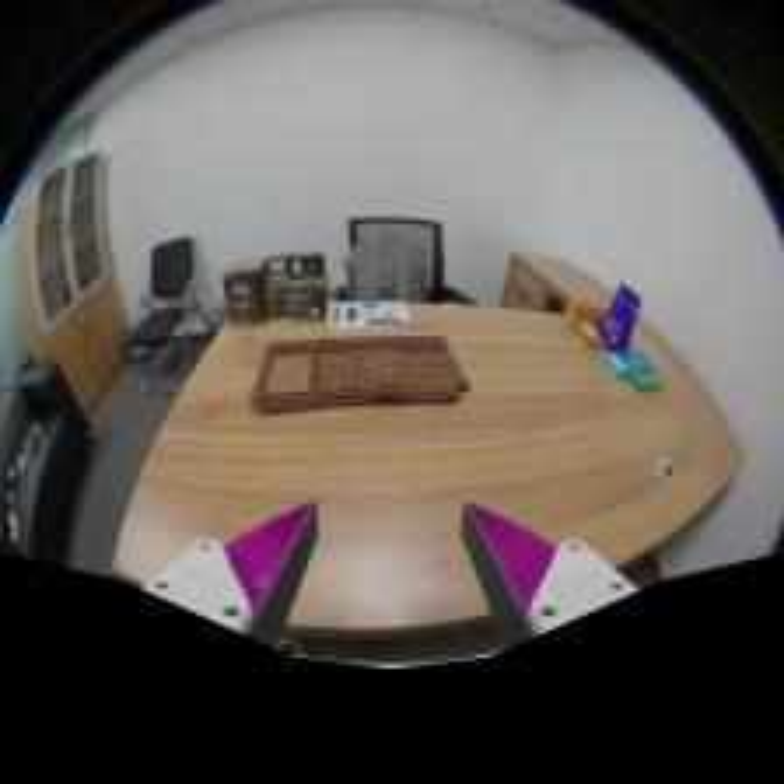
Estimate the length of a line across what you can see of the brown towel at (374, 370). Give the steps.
Real size ≈ 37.4 cm
Opposite edges: (258, 378), (461, 365)
Apparent size = √((461 − 258)² + (378 − 365)²) = 203 px
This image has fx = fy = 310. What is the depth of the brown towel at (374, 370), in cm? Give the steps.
Distance = focal length × real size ÷ apparent size = 310 × 37.4 ÷ 203 = 57.1 cm
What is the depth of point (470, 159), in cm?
138.6
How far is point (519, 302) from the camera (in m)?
1.418
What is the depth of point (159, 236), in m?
1.354
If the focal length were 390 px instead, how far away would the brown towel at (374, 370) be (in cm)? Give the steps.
Distance = focal length × real size ÷ apparent size = 390 × 37.4 ÷ 203 = 71.9 cm
